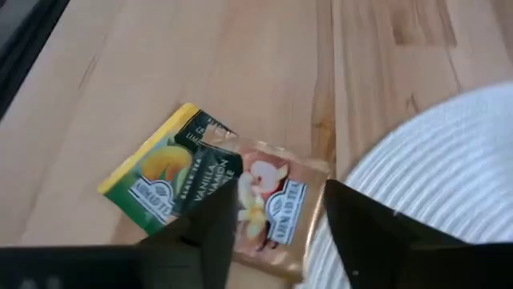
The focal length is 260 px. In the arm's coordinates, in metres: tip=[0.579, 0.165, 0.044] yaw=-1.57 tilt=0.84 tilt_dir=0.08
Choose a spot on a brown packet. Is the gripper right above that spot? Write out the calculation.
Brown packet: at (268, 208)
Spot straight below the gripper: (286, 209)
Offset right in the picture ~ -0.010 m
Offset up in the picture ~ 0.000 m
Picture right, in the arm's axes = (cos(yaw), sin(yaw)) = (cos(-1.57), sin(-1.57)) = (0.001, -1.000)
Picture up, in the arm's axes = (-sin(yaw), cos(yaw)) = (1.000, 0.001)
Move = offset right * picture right + offset up * picture up = -0.010 * (0.001, -1.000) + 0.000 * (1.000, 0.001) = (0.000, 0.010) m
New position = tip + move = (0.579, 0.165) + (0.000, 0.010) = (0.579, 0.175) m
Length of the move = sqrt(0.000**2 + 0.010**2) = 0.010 m
Lined up (within 0.02 m)? 0.010 < 0.02, so yes
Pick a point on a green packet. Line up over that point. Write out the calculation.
Green packet: at (164, 181)
Spot straight below the gripper: (286, 209)
Offset right in the picture ~ -0.071 m
Offset up in the picture ~ 0.016 m
Picture right, in the arm's axes = (cos(yaw), sin(yaw)) = (cos(-1.57), sin(-1.57)) = (0.001, -1.000)
Picture up, in the arm's axes = (-sin(yaw), cos(yaw)) = (1.000, 0.001)
Move = offset right * picture right + offset up * picture up = -0.071 * (0.001, -1.000) + 0.016 * (1.000, 0.001) = (0.016, 0.071) m
New position = tip + move = (0.579, 0.165) + (0.016, 0.071) = (0.595, 0.236) m
Length of the move = sqrt(0.016**2 + 0.071**2) = 0.073 m
Lined up before moving (within 0.02 m)? 0.073 >= 0.02, so no
